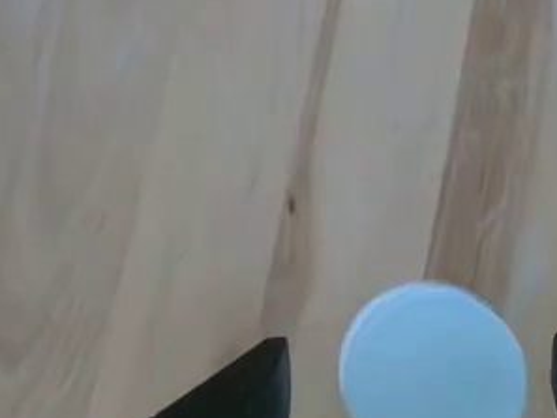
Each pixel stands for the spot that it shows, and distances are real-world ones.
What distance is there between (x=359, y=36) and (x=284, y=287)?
85 millimetres

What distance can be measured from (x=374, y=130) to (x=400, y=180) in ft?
0.061

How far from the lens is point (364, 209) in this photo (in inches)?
7.54

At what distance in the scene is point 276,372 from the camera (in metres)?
0.090

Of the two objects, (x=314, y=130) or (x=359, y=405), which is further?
(x=314, y=130)

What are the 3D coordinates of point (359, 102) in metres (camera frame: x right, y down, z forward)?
(0.027, -0.034, 0.197)

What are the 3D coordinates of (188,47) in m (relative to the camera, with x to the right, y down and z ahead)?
(-0.028, -0.052, 0.208)

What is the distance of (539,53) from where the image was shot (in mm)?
191

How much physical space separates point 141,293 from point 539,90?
143mm

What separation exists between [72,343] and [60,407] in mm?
20

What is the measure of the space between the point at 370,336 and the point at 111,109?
128mm

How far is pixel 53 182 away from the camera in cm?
20.8

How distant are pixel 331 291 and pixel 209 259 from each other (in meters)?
0.040

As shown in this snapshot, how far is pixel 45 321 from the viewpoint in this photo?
0.201m

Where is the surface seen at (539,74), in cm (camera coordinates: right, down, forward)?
(8.4, -4.4, 19.0)

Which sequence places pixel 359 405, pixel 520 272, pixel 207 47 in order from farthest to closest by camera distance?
pixel 207 47 > pixel 520 272 > pixel 359 405

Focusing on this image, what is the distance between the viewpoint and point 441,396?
113 mm

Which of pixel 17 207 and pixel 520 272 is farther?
pixel 17 207

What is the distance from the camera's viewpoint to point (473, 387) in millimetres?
113

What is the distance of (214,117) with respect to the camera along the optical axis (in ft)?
0.667

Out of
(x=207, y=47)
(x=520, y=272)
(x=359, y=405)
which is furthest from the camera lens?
(x=207, y=47)

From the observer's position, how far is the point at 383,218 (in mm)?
190
